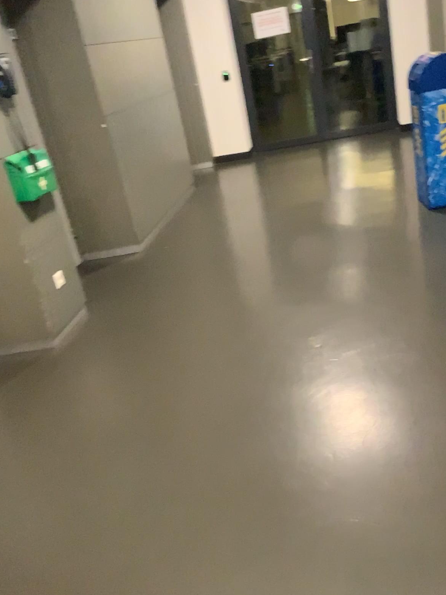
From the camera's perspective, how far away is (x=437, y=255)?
3612mm

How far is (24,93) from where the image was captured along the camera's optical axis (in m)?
4.42

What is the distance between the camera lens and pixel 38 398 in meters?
3.04

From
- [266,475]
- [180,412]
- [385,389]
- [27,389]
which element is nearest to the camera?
[266,475]

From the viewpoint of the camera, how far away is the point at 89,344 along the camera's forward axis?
3513 millimetres

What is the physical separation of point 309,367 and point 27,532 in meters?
1.32

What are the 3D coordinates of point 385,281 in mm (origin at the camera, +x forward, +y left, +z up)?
(3430, -925, 92)

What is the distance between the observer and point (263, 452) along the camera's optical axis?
89.5 inches

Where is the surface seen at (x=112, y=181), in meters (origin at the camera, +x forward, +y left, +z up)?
(4.76, 0.86, 0.91)

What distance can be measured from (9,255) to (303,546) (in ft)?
7.39

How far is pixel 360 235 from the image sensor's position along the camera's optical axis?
4.21 m

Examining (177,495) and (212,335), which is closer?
(177,495)

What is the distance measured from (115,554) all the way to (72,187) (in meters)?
3.30

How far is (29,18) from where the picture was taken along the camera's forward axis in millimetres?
4234

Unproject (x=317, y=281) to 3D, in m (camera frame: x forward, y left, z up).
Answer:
(3.63, -0.57, 0.10)

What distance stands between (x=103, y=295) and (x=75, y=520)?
2226mm

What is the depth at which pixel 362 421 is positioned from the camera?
7.60 feet

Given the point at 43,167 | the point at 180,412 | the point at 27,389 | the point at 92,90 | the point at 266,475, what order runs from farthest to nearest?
the point at 92,90
the point at 43,167
the point at 27,389
the point at 180,412
the point at 266,475

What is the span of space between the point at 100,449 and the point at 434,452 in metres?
1.30

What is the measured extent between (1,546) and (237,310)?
1785mm

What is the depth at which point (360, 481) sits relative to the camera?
79.7 inches

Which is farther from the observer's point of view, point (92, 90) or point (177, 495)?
point (92, 90)

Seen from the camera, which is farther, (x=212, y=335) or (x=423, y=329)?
(x=212, y=335)
